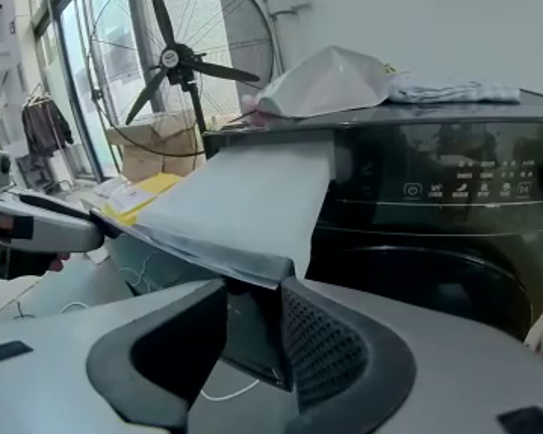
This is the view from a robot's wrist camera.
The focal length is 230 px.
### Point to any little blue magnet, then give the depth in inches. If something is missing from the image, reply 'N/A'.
N/A

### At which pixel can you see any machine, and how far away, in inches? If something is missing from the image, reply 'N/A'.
(459, 186), 8.2 inches

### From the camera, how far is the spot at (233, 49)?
In this image, the depth of the spot at (233, 49) is roughly 28.6 inches.

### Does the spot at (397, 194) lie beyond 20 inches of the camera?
no

